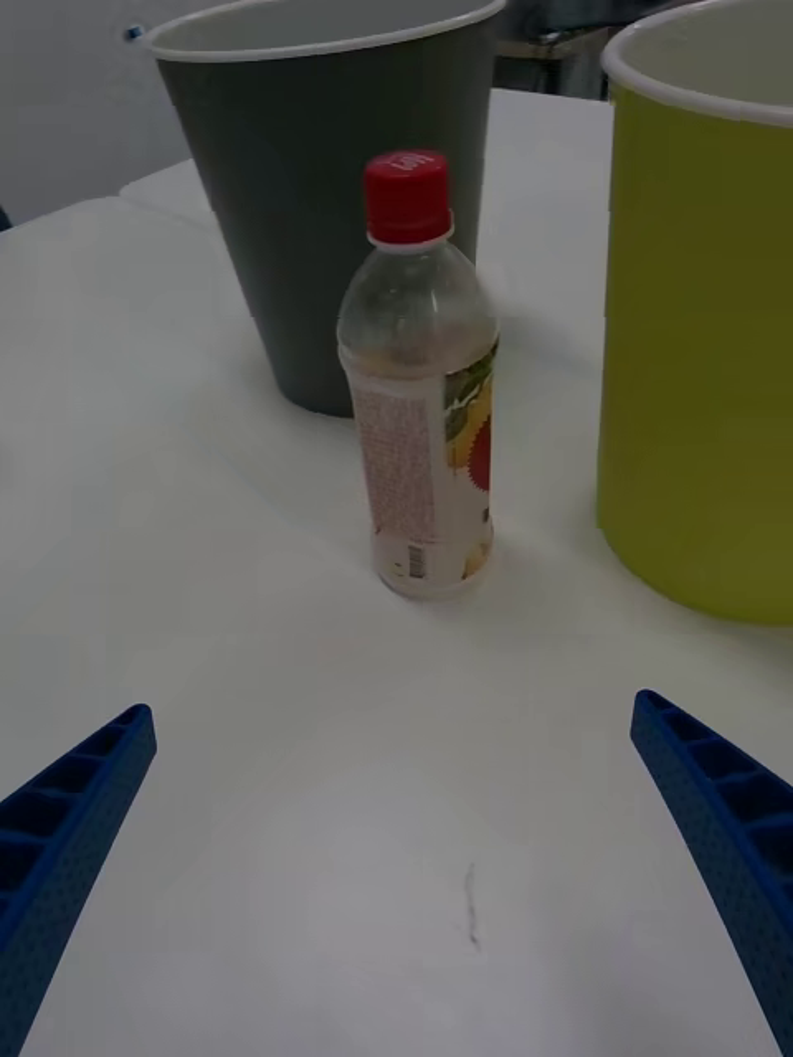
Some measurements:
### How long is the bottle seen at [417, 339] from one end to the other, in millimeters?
I'd say 205 mm.

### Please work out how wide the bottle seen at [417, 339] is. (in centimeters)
About 5.9 cm, judging by the image.

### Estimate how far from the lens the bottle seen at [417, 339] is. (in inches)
It's roughly 9.7 in from the lens.

